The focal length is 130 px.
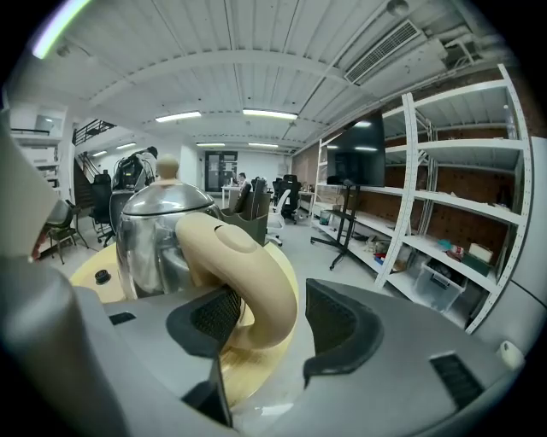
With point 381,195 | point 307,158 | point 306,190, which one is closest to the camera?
point 381,195

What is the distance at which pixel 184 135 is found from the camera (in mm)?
3900

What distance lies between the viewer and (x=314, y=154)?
404.6cm

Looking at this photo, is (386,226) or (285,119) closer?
(386,226)

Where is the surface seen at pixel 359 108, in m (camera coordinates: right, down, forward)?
(1.737, -2.117, 1.797)

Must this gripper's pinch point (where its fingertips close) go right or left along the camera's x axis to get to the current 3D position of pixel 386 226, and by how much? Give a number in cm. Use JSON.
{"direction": "right", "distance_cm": 129.6}

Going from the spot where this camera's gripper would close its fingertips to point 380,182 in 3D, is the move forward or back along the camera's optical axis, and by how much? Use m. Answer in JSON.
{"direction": "forward", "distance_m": 0.819}

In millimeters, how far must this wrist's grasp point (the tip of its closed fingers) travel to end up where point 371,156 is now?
1460

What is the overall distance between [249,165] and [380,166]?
4.694m

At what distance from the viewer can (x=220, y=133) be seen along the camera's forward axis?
14.296ft

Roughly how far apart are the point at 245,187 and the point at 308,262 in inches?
58.48

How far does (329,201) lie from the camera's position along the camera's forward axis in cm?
314.2

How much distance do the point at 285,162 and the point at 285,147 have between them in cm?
64.4

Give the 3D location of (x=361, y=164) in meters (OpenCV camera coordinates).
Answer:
(0.970, -0.554, 1.158)

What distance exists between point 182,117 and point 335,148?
3.346 meters

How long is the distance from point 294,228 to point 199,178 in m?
4.626

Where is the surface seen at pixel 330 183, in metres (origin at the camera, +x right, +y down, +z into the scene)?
(0.961, -0.522, 1.956)

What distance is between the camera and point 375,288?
102.3 cm

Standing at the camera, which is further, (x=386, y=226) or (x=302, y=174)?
(x=302, y=174)

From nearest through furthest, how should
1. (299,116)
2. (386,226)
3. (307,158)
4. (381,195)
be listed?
(386,226)
(381,195)
(299,116)
(307,158)

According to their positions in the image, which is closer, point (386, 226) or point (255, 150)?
point (386, 226)

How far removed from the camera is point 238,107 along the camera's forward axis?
2.710 meters

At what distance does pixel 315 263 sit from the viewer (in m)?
1.545

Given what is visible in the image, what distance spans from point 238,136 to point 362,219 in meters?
5.243

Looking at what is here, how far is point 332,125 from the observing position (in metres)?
2.812

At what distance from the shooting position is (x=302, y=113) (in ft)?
9.331

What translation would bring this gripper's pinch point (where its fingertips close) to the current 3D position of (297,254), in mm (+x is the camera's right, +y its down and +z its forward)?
(379, 493, 1635)
